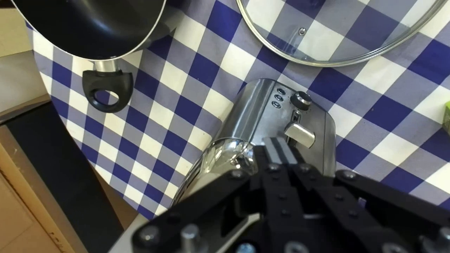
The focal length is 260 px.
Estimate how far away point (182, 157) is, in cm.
51.9
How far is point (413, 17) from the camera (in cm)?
30.0
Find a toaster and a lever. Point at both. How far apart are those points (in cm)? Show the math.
Toaster: pixel (260, 119), depth ~ 29.1 cm
Lever: pixel (300, 134), depth ~ 25.0 cm
Gap across the image ~ 3.7 cm
Depth gap = 29.1 - 25.0 = 4.1 cm
Straight-line distance = sqrt(gap across the image**2 + depth gap**2) = sqrt(3.7**2 + 4.1**2) = 5.5 cm
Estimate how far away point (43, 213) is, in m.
0.761
